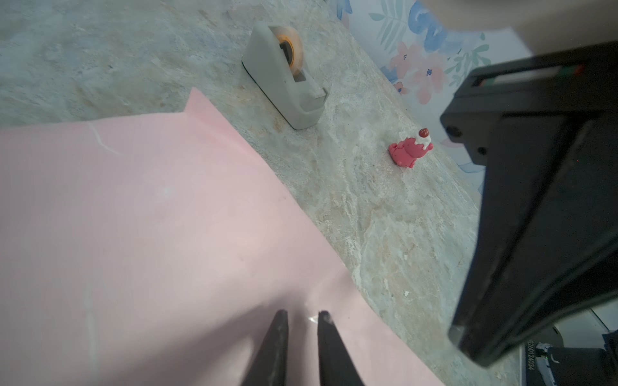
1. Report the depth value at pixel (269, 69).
25.8 cm, roughly.
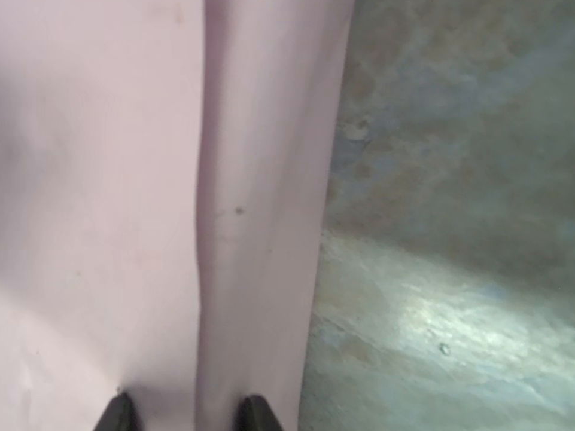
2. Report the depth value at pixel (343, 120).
12.8 cm, roughly.
